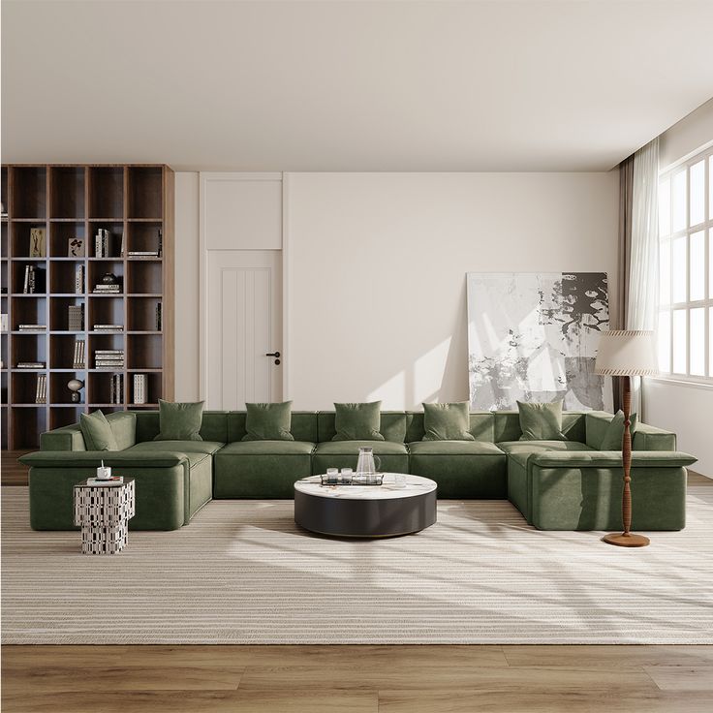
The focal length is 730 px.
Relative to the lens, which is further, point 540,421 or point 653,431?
point 540,421

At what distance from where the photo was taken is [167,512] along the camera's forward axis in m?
5.09

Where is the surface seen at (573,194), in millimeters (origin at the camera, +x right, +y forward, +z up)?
(2740, 9195, 2044)

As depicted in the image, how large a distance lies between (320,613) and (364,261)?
616 cm

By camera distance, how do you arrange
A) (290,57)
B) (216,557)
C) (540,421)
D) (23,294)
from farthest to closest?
1. (23,294)
2. (540,421)
3. (290,57)
4. (216,557)

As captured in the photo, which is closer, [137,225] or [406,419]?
[406,419]

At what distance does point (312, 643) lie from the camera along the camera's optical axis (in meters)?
3.21

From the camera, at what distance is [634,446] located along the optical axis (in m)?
5.82

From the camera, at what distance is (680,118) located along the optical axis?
6.89 m

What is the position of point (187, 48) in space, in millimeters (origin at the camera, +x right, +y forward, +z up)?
(-1227, 5297, 2232)

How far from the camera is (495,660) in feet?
9.98

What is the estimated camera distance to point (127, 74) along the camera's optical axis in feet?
19.0

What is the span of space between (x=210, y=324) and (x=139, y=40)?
4439 mm

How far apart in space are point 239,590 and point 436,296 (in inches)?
232

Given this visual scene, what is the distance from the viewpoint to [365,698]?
2.70 meters

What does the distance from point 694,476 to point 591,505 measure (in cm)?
265

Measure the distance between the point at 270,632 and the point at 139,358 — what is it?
6357 millimetres

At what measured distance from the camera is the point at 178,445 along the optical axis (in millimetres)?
6441

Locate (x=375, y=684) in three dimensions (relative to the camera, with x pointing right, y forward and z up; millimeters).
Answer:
(73, 2816, -1265)

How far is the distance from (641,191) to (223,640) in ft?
23.6

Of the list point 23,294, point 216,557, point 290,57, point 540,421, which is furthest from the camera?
point 23,294

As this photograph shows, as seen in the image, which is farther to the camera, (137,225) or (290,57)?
(137,225)

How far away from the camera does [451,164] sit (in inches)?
342
